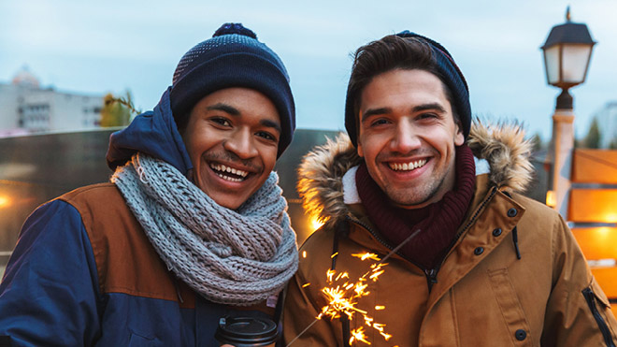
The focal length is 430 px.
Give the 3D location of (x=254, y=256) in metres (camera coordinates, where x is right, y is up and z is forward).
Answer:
(-0.26, -0.40, 2.03)

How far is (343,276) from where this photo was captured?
234cm

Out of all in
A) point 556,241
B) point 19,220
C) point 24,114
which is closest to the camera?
point 556,241

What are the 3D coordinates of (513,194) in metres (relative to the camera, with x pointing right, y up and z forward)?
(1.20, -0.12, 2.48)

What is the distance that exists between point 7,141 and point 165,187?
3566mm

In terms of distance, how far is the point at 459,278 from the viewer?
6.84ft

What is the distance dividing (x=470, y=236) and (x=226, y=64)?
1508mm

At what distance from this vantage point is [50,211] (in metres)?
1.68

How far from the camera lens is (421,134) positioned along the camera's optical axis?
2.31 meters

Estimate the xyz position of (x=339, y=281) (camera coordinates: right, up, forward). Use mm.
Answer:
(175, -602, 2389)

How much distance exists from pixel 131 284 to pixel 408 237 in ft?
4.44

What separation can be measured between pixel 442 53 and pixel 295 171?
298cm

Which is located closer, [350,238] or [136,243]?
[136,243]

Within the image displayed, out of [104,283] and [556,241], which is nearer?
[104,283]

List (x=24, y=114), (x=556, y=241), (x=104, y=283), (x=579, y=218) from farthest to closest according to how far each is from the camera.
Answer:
1. (x=24, y=114)
2. (x=579, y=218)
3. (x=556, y=241)
4. (x=104, y=283)

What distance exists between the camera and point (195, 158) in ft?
6.82

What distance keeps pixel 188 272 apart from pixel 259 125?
79 cm

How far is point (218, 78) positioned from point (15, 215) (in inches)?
142

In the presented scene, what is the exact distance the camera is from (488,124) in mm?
2660

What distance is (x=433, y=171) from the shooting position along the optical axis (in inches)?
92.1

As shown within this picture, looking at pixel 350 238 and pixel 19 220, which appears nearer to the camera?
pixel 350 238

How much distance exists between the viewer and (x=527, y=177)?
2.42 metres

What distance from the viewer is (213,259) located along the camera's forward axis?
6.03 feet
